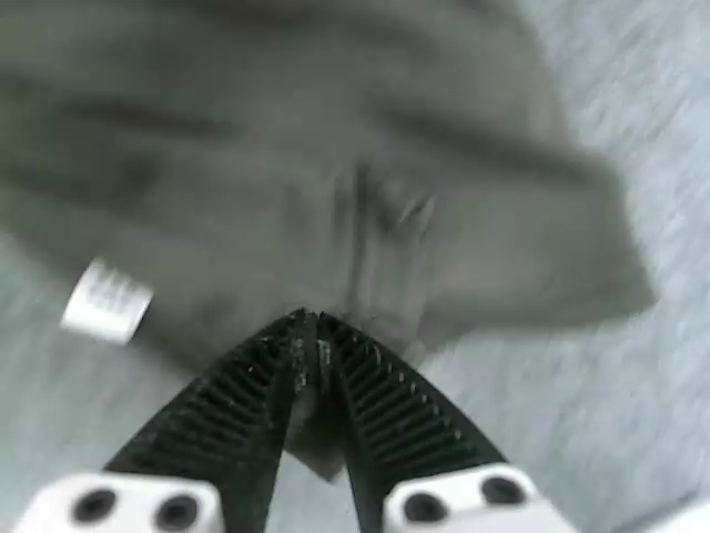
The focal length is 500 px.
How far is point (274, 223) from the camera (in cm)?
15.3
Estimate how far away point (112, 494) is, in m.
0.073
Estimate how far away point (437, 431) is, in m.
0.093
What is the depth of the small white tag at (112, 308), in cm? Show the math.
True span ≈ 2.3 cm
Edges: (73, 289), (140, 322)
Span in the image = sqrt((140 - 73)^2 + (322 - 289)^2) = 75 px
Distance = focal length * true span / span in the image = 500 * 2.3 / 75 = 15.3 cm
